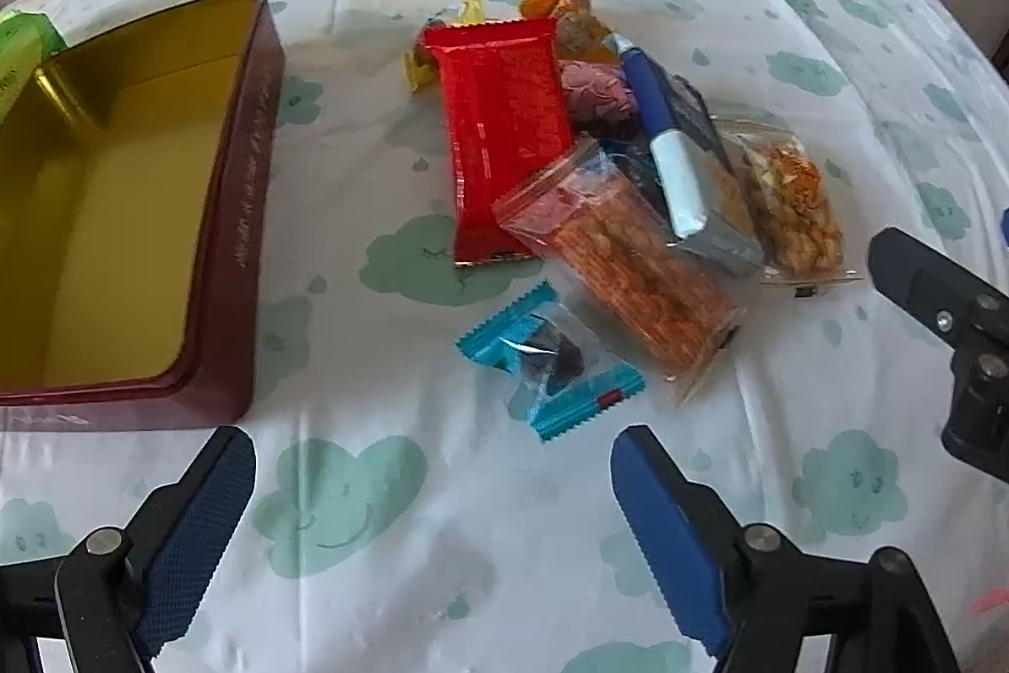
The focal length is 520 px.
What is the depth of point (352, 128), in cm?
25.1
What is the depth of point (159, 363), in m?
0.197
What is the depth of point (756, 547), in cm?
6.7
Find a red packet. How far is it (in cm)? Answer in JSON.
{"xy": [500, 70], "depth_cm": 20.9}
